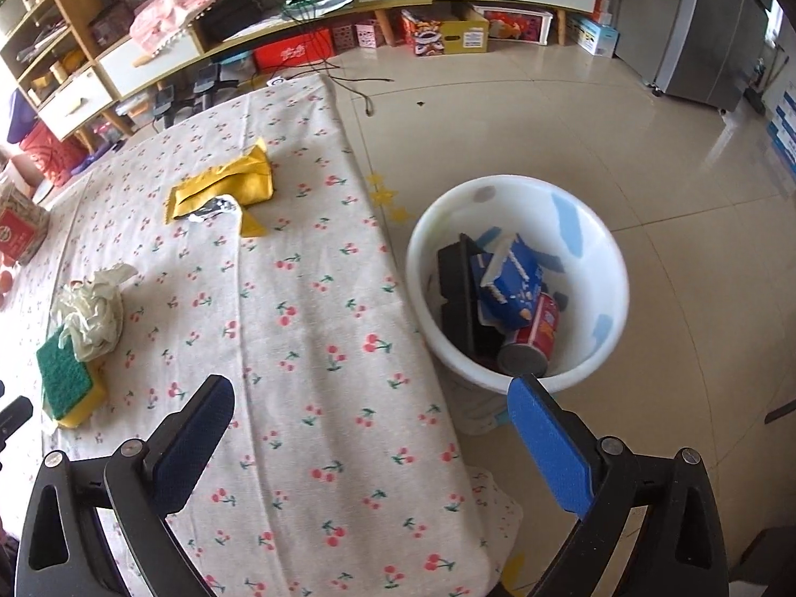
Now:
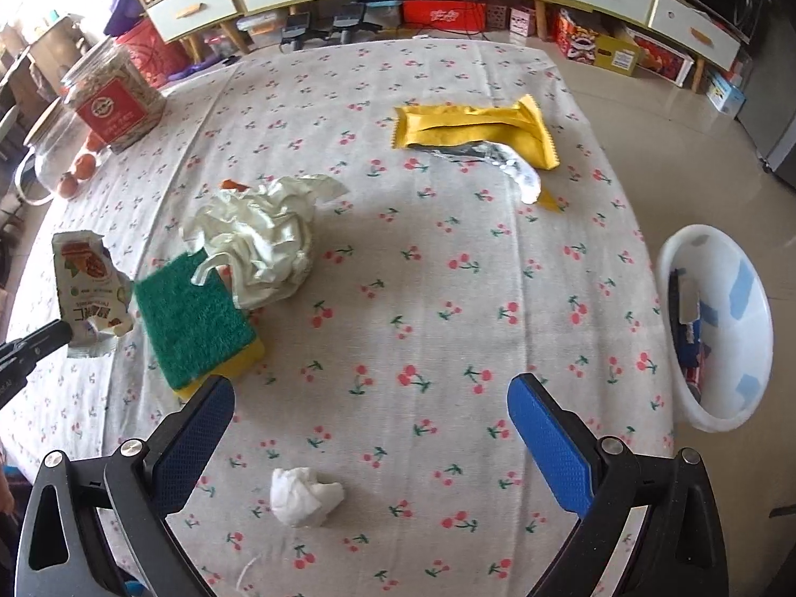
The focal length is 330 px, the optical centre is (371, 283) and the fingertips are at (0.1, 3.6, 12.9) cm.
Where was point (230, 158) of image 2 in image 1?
[85, 259]
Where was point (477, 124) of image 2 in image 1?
[212, 184]
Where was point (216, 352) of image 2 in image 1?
[74, 394]
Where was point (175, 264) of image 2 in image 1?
[52, 338]
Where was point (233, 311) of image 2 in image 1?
[79, 364]
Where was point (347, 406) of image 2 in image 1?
[147, 417]
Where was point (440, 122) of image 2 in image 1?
[190, 192]
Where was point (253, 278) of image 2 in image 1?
[84, 341]
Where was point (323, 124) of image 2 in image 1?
[133, 216]
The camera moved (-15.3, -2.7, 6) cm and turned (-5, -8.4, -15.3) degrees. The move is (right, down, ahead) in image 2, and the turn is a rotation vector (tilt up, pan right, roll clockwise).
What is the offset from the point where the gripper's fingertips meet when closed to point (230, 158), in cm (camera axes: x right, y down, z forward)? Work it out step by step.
Match in image 1: (85, 259)
Lens distortion: too large to triangulate
Depth ≈ 27.1 cm
Right of the camera ≈ -13.2 cm
Down from the camera ≈ -11.6 cm
Offset = (right, down, depth) − fingertips = (-13.2, -11.6, 27.1) − (0.1, 3.6, 12.9) = (-13.3, -15.2, 14.2) cm
Between the fingers? no
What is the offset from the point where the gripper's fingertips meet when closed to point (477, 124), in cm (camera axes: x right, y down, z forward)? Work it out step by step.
Match in image 1: (212, 184)
Lens distortion: too large to triangulate
Depth ≈ 21.6 cm
Right of the camera ≈ 7.9 cm
Down from the camera ≈ -11.8 cm
Offset = (right, down, depth) − fingertips = (7.9, -11.8, 21.6) − (0.1, 3.6, 12.9) = (7.8, -15.4, 8.7) cm
Between the fingers? no
